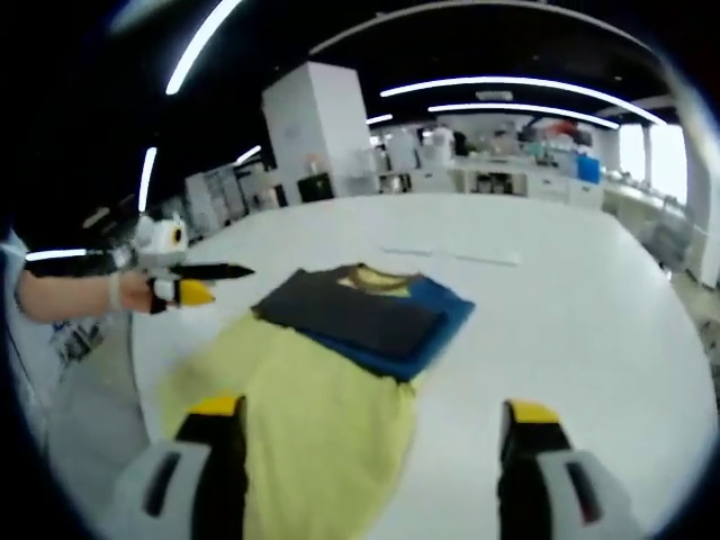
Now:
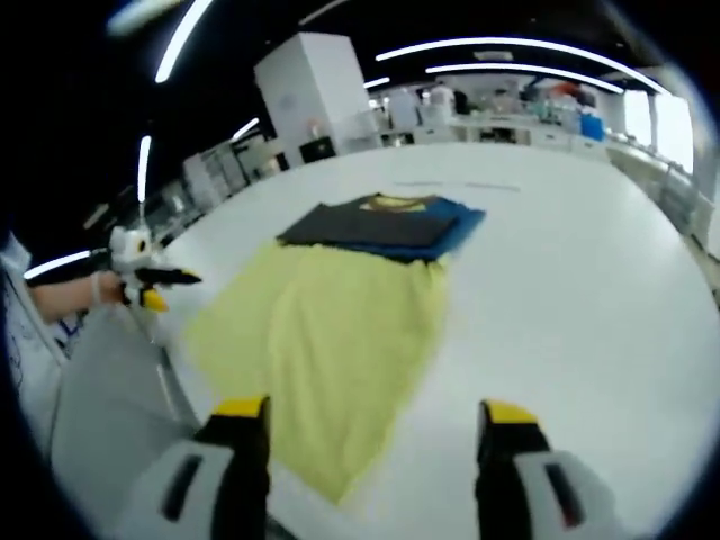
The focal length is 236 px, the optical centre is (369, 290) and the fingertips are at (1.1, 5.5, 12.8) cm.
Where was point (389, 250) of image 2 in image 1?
[361, 355]
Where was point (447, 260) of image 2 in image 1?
[421, 379]
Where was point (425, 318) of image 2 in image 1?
[386, 455]
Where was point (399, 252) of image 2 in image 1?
[372, 361]
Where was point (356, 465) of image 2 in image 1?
out of view
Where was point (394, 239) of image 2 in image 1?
[368, 339]
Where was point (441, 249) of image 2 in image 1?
[417, 364]
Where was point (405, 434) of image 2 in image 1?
out of view
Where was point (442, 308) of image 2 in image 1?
[407, 440]
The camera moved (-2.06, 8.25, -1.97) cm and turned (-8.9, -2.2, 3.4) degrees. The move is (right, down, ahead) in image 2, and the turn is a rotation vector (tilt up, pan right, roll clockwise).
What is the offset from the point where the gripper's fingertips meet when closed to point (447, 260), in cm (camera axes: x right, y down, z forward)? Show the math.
Same point in image 1: (421, 379)
Lens distortion: too large to triangulate
Estimated depth ≈ 24.7 cm
Right of the camera ≈ 8.4 cm
Down from the camera ≈ -3.3 cm
Offset = (right, down, depth) - fingertips = (8.4, -3.3, 24.7) - (1.1, 5.5, 12.8) = (7.3, -8.8, 11.9) cm
If I closed now, would that point be between the fingertips? no
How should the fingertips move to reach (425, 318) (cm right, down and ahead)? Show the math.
Same point in image 1: (386, 455)
Lens distortion: too large to triangulate
Estimated depth ≈ 19.5 cm
Right of the camera = (x - centre x) · depth / focal length = (425 - 369) · 19.5 / 236 = 4.6 cm
Down from the camera = (y - centre y) · depth / focal length = (318 - 290) · 19.5 / 236 = 2.3 cm
Offset = (right, down, depth) - fingertips = (4.6, 2.3, 19.5) - (1.1, 5.5, 12.8) = (3.5, -3.2, 6.7) cm
If I closed now, would that point be between the fingertips? no
